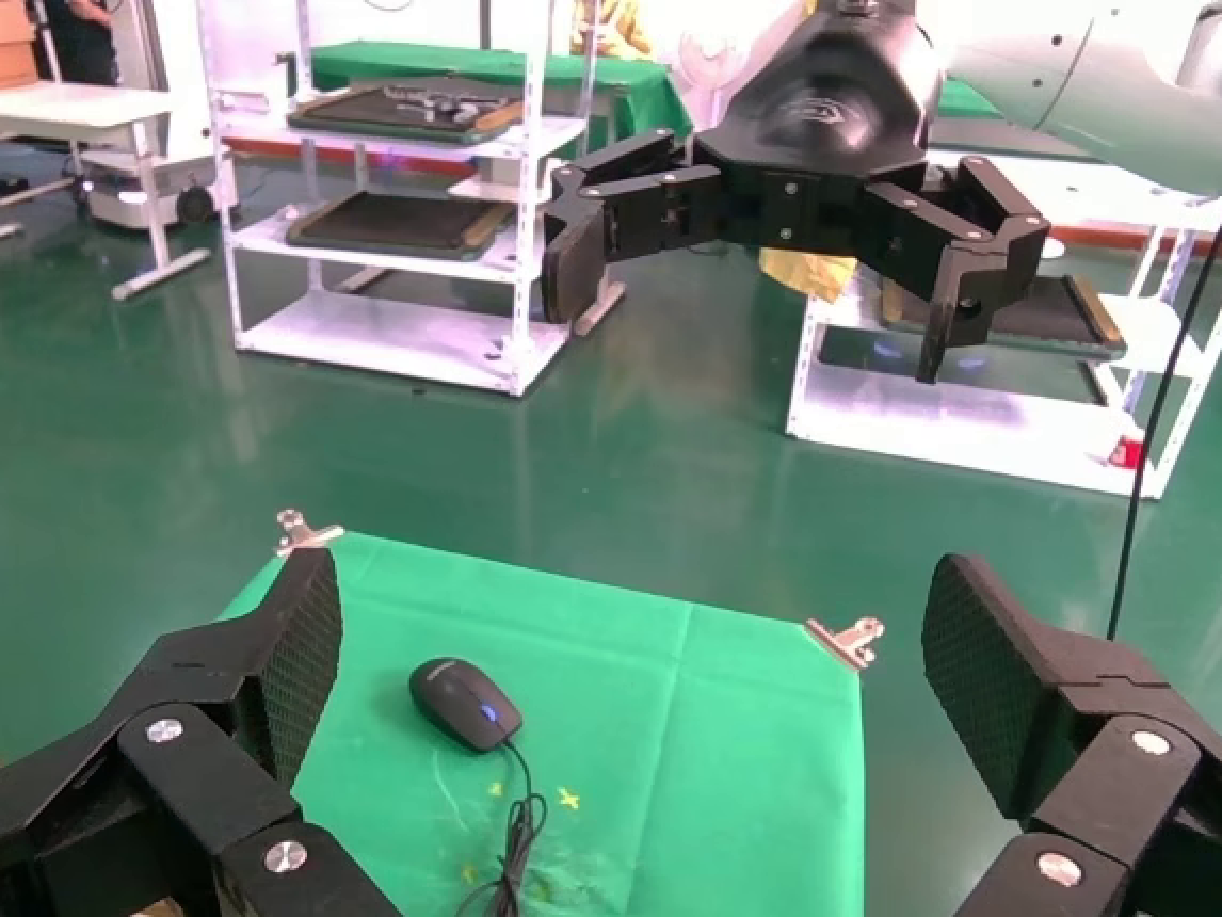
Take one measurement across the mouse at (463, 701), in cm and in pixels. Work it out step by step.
True span ≈ 5.2 cm
Edges: (439, 726), (488, 678)
Span in the image = √((488 - 439)² + (726 - 678)²) = 69 px
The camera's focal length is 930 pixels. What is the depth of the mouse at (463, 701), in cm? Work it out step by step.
Depth = focal length · true span / span in the image = 930 · 5.2 / 69 = 70.1 cm
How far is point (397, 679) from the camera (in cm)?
78.3
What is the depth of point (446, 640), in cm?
82.4
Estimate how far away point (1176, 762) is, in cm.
10.1
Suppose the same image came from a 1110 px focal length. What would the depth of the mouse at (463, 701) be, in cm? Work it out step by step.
Depth = focal length · true span / span in the image = 1110 · 5.2 / 69 = 83.7 cm
